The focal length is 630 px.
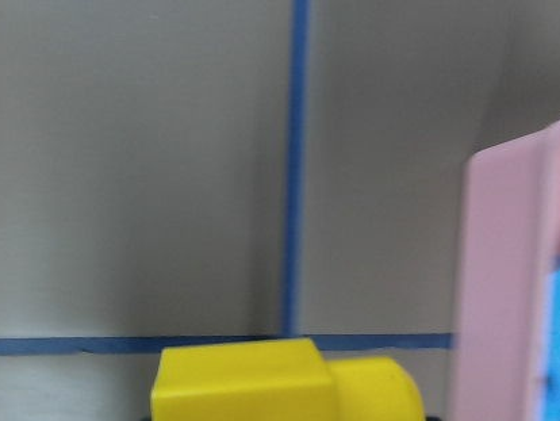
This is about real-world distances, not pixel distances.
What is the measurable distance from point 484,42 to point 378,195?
115 mm

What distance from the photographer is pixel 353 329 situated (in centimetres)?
38.5

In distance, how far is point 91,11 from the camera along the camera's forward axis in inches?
14.02

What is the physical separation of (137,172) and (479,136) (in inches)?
8.25

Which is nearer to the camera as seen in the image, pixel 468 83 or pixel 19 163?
pixel 19 163

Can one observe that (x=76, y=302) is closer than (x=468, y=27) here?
Yes

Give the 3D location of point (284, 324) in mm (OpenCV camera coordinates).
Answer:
(3, 69, 379)

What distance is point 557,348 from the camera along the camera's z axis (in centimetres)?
36.7

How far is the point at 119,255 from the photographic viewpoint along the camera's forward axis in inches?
14.25

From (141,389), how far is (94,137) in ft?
0.493

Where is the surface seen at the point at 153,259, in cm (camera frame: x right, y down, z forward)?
(-7.4, 2.9, 36.5)

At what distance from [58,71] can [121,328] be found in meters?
0.153

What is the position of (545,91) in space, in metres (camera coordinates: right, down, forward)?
(0.165, -0.074, 0.400)

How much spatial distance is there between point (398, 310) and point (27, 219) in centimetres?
22.7

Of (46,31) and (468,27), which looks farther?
(468,27)

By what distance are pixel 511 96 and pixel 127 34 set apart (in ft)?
0.774

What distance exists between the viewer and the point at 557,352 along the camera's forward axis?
36.7 centimetres

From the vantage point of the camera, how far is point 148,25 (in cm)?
36.1

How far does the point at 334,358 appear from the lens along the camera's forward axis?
38.4 cm

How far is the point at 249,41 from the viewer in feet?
1.217

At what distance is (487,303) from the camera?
0.349m
